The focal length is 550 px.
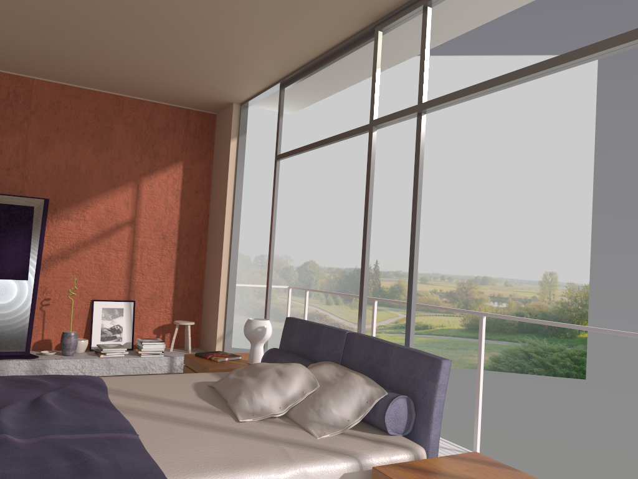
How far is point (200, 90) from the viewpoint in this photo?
19.6 ft

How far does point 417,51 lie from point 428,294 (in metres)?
18.6

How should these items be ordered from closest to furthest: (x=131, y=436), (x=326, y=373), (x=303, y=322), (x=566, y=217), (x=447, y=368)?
(x=131, y=436) → (x=447, y=368) → (x=326, y=373) → (x=303, y=322) → (x=566, y=217)

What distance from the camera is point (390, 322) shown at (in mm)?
22588

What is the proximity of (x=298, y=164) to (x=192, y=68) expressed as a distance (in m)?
18.4

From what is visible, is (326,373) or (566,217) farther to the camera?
(566,217)

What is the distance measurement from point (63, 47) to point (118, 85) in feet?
3.34

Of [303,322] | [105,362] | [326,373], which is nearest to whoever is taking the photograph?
[326,373]

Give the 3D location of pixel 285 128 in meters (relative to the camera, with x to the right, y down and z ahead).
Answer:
(-1.44, -4.77, 23.84)

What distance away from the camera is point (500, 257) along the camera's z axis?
72.2 ft

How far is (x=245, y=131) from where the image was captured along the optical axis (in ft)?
21.0

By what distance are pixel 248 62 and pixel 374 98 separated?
159cm

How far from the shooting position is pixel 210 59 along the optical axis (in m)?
5.04

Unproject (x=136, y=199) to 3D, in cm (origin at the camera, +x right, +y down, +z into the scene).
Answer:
(-210, -46, 637)

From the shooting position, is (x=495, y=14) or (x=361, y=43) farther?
(x=361, y=43)

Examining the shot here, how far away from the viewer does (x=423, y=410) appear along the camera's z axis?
2621 millimetres

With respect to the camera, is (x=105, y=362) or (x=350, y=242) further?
(x=350, y=242)

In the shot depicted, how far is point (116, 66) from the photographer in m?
5.37

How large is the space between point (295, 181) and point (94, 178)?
1764 centimetres

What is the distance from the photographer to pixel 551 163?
21.9 m

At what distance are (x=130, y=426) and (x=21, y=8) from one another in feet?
11.3

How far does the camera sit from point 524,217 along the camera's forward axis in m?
21.9

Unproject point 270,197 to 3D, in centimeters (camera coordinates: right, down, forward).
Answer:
(-211, -181, 2379)
